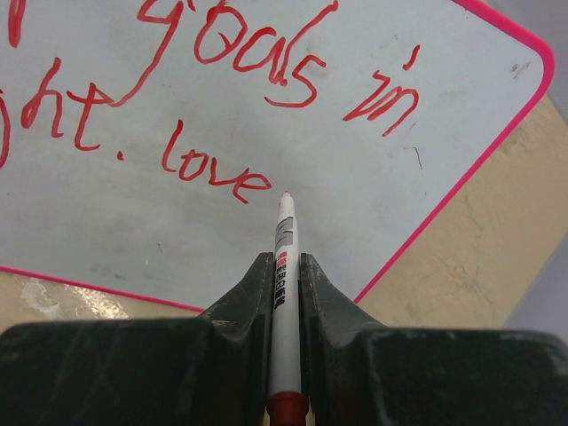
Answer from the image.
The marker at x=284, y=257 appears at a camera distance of 13.5 cm.
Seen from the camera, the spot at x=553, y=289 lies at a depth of 47.0 cm.
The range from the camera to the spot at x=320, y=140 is 22.3 cm.
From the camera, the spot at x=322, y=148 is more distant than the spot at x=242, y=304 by 13.7 cm.
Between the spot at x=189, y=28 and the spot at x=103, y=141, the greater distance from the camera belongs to the spot at x=103, y=141.
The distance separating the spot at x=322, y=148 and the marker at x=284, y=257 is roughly 11.3 cm.
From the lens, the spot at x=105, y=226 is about 25.1 cm away.
